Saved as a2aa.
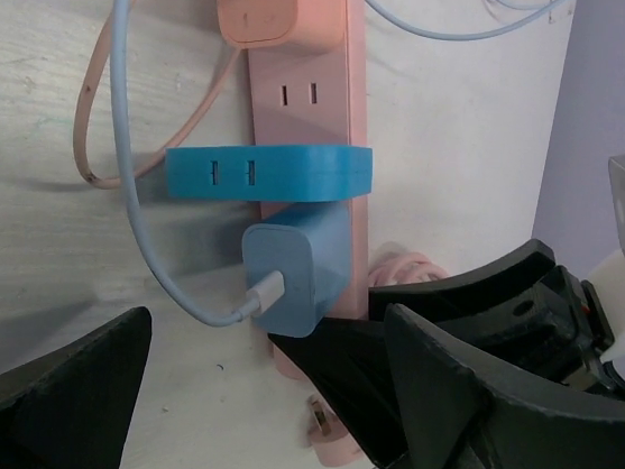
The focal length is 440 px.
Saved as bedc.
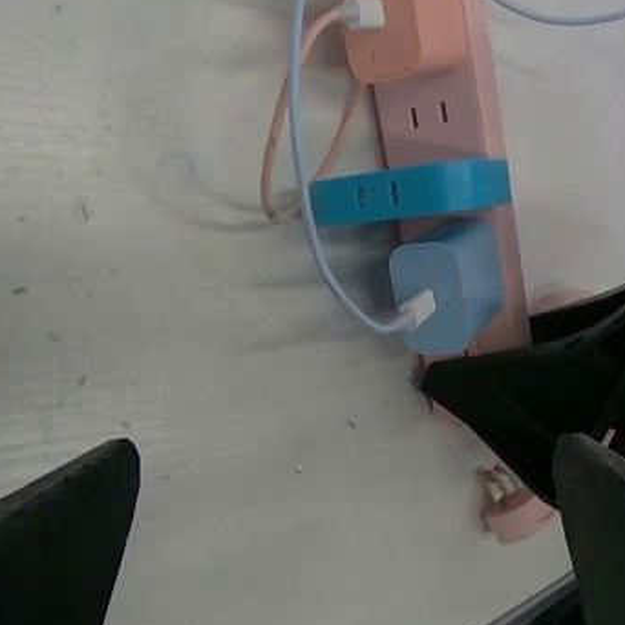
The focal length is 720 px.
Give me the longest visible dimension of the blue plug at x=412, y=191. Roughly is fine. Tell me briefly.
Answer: Around 0.08 metres long.
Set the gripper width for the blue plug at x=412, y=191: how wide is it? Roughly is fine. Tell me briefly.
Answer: Around 0.02 metres across.
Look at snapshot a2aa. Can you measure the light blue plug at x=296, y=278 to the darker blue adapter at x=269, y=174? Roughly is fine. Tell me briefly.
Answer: It comes to 0.04 metres.
